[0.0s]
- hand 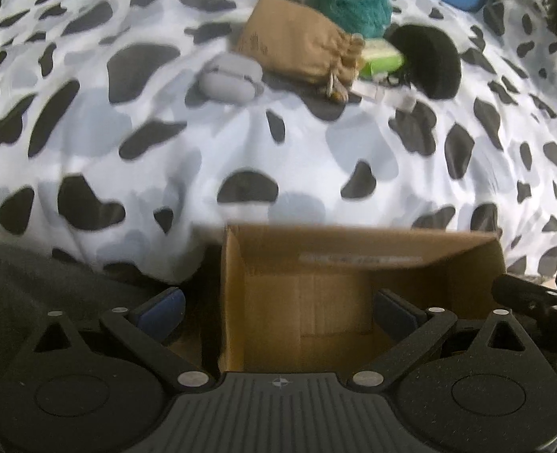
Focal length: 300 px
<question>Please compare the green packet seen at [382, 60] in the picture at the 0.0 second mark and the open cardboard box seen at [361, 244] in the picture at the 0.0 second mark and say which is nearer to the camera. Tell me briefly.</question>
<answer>The nearer one is the open cardboard box.</answer>
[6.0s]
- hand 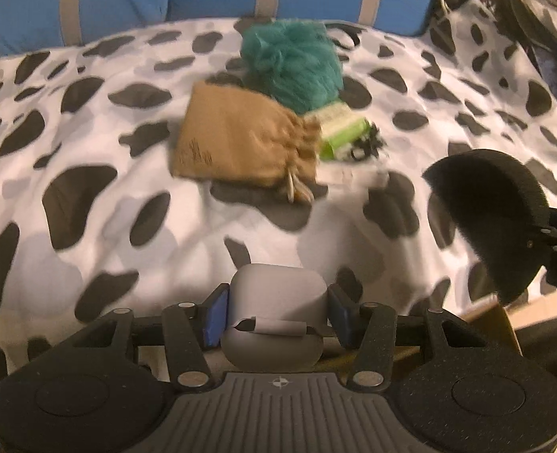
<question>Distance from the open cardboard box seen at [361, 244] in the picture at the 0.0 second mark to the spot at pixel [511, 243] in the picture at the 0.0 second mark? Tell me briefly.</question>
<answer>Somewhere around 27.4 centimetres.</answer>
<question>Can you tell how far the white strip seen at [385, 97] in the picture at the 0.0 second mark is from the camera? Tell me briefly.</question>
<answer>Estimated at 29.4 centimetres.</answer>
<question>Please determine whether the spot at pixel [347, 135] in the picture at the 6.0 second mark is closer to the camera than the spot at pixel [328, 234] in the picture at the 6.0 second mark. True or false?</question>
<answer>false</answer>
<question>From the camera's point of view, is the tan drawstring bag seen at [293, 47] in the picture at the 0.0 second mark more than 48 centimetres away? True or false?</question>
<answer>false</answer>
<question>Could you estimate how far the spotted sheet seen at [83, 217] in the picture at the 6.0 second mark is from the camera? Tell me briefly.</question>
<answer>It's roughly 22.4 centimetres from the lens.</answer>
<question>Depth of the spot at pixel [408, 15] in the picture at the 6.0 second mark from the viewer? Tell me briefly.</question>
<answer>50.6 centimetres or so.</answer>
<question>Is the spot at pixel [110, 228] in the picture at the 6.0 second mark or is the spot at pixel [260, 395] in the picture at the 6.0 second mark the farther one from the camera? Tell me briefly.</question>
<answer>The spot at pixel [110, 228] in the picture at the 6.0 second mark, I'd say.</answer>
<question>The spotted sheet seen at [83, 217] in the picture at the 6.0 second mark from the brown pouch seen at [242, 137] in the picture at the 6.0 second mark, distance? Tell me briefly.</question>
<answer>Straight line: 16.0 centimetres.</answer>
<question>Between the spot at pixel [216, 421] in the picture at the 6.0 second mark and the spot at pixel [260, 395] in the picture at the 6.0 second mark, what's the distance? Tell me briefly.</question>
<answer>roughly 1.2 centimetres</answer>
